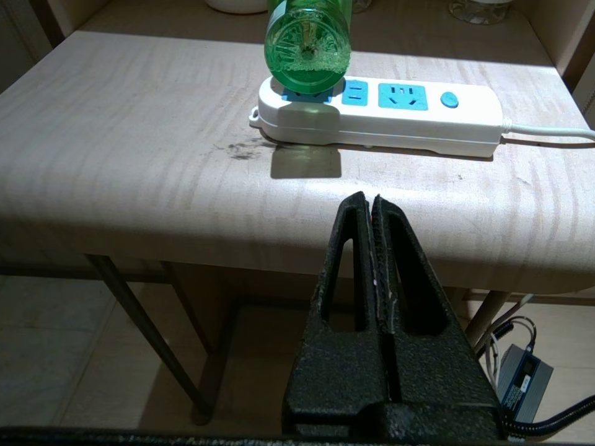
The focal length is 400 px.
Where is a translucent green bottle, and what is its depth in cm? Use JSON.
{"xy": [307, 41], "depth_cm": 19.4}
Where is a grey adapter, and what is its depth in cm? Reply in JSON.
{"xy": [522, 374], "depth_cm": 100.3}
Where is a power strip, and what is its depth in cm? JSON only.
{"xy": [408, 121], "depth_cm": 27.0}
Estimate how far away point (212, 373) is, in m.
1.05
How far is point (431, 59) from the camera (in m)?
0.39
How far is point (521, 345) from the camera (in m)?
1.09
